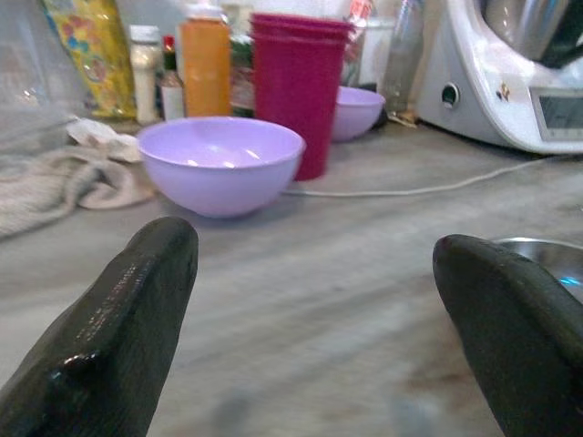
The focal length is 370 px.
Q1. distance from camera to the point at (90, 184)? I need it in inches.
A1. 13.0

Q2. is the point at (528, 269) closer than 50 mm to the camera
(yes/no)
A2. no

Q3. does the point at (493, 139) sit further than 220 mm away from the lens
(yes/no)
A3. yes

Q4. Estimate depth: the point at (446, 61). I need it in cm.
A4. 58.9

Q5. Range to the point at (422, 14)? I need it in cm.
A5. 66.0

